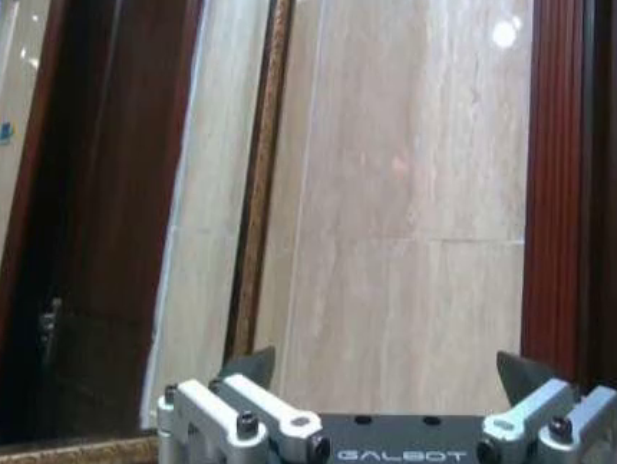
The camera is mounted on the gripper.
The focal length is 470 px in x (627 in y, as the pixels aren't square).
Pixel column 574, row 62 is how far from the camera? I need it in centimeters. 52.1 cm.
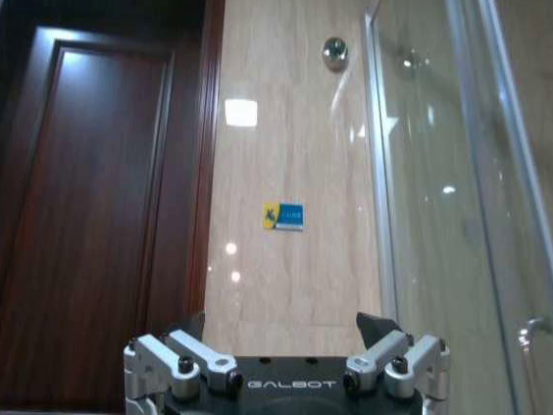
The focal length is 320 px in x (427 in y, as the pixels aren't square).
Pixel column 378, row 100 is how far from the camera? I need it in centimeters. 102.6 cm.
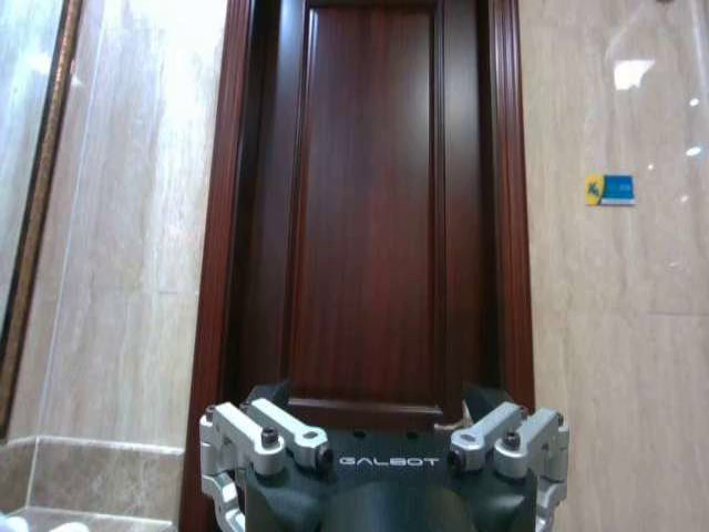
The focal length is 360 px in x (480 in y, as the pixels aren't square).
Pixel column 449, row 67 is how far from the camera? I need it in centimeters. 105.4 cm.
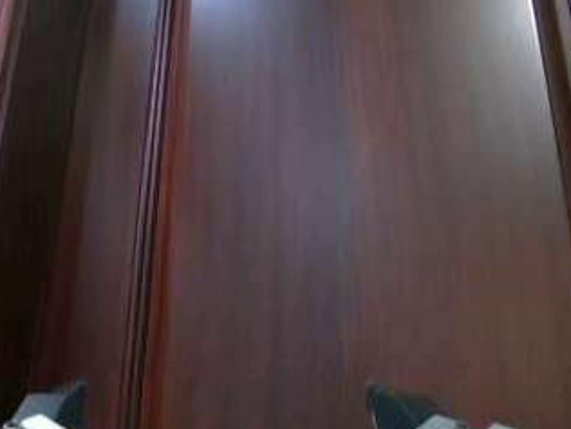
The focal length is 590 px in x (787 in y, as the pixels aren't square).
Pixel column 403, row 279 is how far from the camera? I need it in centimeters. 49.9 cm.
